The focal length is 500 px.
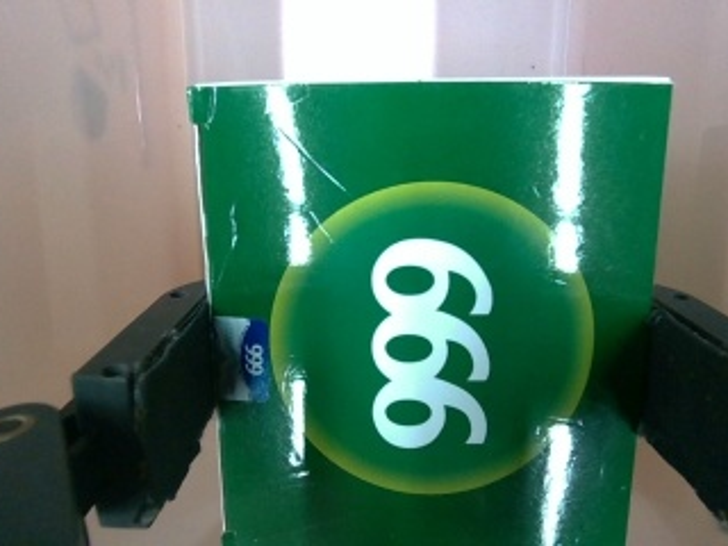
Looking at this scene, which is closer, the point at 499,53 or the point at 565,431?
the point at 565,431

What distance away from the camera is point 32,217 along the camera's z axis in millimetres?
205

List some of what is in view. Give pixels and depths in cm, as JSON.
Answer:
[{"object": "green box", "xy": [428, 308], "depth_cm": 7.9}]

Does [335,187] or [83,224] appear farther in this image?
[83,224]

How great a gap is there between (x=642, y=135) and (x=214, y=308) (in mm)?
73

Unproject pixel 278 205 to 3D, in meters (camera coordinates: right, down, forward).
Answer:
(-0.013, -0.011, 0.079)

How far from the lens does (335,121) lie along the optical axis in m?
0.07

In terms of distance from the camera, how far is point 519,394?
0.266ft

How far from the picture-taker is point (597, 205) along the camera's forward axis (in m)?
0.07

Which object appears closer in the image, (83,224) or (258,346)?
(258,346)

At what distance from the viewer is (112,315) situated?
0.21 metres

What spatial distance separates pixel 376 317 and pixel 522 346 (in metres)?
0.02

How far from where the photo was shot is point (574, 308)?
7.8 cm

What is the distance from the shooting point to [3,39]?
0.626ft

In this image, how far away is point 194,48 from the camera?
187mm

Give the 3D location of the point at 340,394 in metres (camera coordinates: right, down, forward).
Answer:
(-0.004, 0.020, 0.083)

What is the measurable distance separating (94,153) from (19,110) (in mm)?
33

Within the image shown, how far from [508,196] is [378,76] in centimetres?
13.0
